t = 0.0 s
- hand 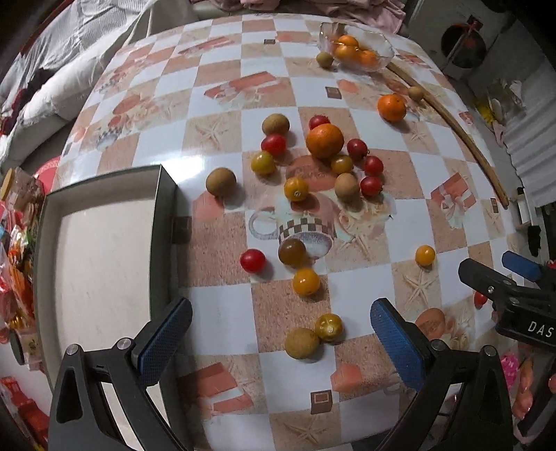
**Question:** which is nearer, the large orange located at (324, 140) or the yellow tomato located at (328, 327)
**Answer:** Closer: the yellow tomato

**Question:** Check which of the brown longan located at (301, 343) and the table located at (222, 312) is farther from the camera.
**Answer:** That would be the table.

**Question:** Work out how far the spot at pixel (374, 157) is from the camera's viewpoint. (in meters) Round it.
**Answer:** 0.19 m or so.

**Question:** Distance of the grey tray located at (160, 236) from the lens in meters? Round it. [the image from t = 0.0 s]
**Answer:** Maybe 0.15 m.

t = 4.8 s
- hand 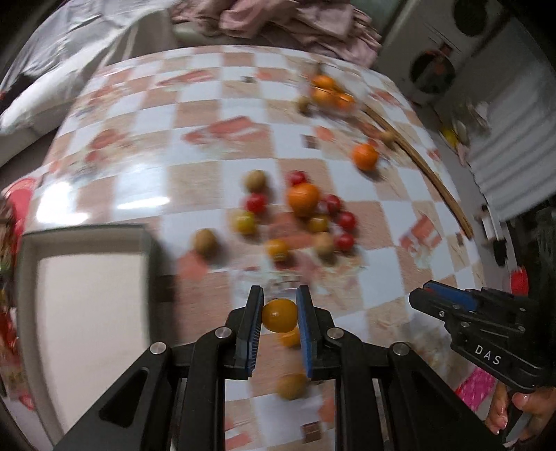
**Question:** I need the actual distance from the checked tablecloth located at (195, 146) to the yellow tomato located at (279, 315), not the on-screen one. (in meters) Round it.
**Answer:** Just about 0.22 m.

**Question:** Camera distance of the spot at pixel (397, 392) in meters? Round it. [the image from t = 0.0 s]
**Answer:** The camera is 0.15 m from the spot at pixel (397, 392).

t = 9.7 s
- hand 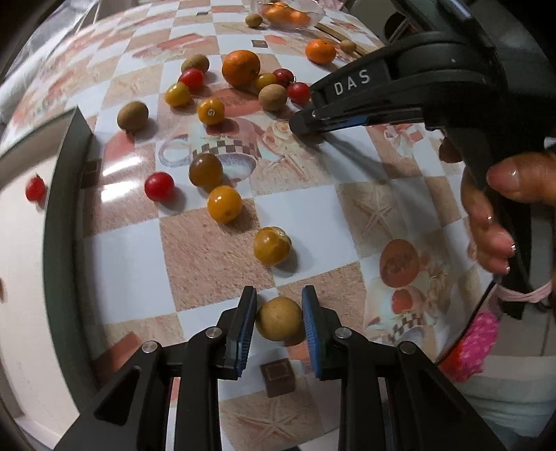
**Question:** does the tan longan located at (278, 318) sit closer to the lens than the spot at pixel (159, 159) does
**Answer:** yes

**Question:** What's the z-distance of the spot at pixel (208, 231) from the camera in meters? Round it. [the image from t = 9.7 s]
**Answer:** That's 0.13 m.

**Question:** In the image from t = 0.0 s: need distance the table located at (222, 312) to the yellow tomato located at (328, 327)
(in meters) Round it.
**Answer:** Just about 0.09 m.

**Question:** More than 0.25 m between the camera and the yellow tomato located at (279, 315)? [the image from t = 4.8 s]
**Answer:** no

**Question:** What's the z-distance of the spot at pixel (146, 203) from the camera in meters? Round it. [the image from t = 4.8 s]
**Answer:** 0.20 m from the camera.

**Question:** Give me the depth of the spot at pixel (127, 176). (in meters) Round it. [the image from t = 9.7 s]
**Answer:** Its depth is about 0.12 m.

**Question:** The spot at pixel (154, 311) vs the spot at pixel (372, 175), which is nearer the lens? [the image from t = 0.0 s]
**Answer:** The spot at pixel (154, 311) is the nearer one.

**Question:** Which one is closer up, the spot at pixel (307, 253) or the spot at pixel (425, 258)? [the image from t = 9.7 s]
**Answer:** It's the spot at pixel (307, 253).

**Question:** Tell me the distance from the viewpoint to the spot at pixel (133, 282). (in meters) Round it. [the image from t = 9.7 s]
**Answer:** Somewhere near 0.11 m.

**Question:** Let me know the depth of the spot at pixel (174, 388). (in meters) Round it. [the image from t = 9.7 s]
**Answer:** 0.10 m.

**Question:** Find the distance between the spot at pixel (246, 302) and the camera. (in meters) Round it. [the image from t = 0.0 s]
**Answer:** It's roughly 0.17 m from the lens.

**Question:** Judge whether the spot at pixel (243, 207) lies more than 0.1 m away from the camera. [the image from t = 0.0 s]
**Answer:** yes

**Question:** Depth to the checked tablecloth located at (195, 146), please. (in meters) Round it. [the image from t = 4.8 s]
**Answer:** 0.23 m from the camera.

